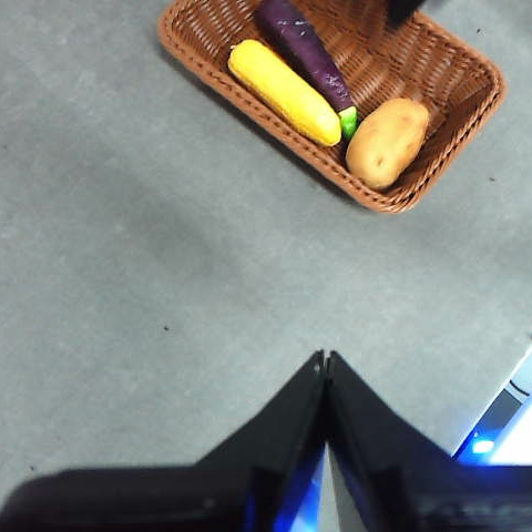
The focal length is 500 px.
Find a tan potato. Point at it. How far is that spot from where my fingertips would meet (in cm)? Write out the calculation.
Where the fingertips would meet: pixel (325, 368), depth ≈ 13.3 cm
Tan potato: pixel (386, 143), depth ≈ 45.8 cm
Ahead = object depth - fingertip depth = 45.8 - 13.3 = 32.5 cm
Right of the fingertips ≈ 5.5 cm
Down from the fingertips ≈ -13.9 cm
Distance = √(ahead² + right² + down²) = √(32.5² + 5.5² + (-13.9)²) = 35.8 cm
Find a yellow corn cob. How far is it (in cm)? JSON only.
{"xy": [285, 91], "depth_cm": 46.0}
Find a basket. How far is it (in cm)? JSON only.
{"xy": [450, 72], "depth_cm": 49.8}
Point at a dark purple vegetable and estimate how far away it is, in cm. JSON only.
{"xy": [300, 45], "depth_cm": 47.7}
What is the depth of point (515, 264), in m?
0.487
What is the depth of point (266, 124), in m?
0.449
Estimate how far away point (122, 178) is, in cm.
48.1
